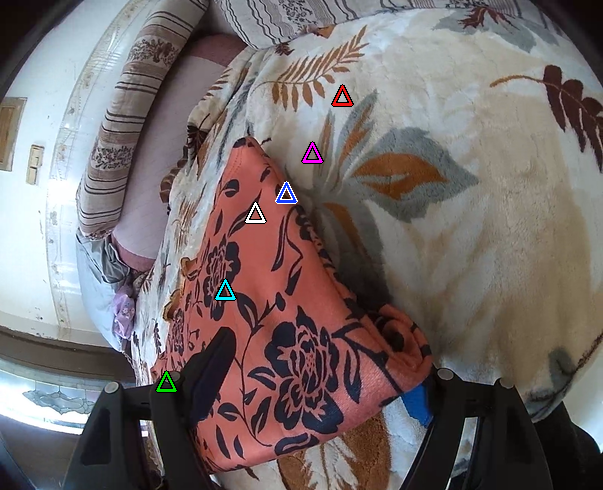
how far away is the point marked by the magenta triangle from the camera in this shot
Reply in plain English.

In this image, the depth of the point marked by the magenta triangle is roughly 173mm.

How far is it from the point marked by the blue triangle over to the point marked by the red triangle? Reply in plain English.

The point marked by the blue triangle and the point marked by the red triangle are 109mm apart.

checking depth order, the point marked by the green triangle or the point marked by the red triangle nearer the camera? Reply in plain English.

Comparing the point marked by the green triangle with the point marked by the red triangle, the nearer to the camera is the point marked by the green triangle.

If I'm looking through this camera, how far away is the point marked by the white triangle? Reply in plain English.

The point marked by the white triangle lies at roughly 160mm from the camera.

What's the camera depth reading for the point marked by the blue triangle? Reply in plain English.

The point marked by the blue triangle appears at a camera distance of 143mm.

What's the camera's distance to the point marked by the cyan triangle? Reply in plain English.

The distance from the camera to the point marked by the cyan triangle is 172mm.

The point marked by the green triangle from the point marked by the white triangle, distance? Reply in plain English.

Straight-line distance, the point marked by the green triangle to the point marked by the white triangle: 124mm.

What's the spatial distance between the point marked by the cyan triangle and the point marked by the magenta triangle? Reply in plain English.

The distance of the point marked by the cyan triangle from the point marked by the magenta triangle is about 130mm.

